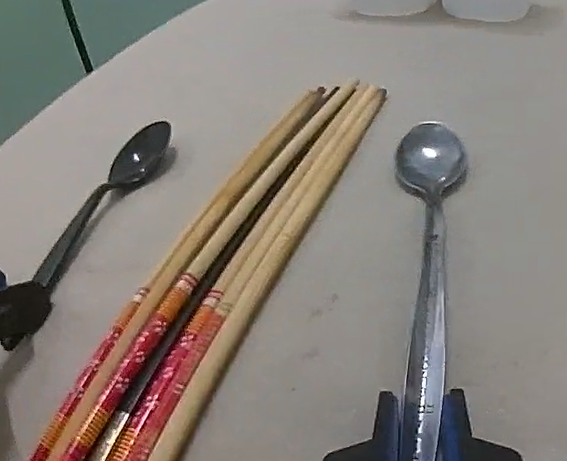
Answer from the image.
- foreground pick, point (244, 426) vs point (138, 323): Point (244, 426).
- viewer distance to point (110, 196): 0.251 metres.
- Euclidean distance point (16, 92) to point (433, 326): 1.581 metres.
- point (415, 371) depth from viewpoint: 0.128 metres.
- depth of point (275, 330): 0.155 metres.
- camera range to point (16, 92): 1.369 metres.
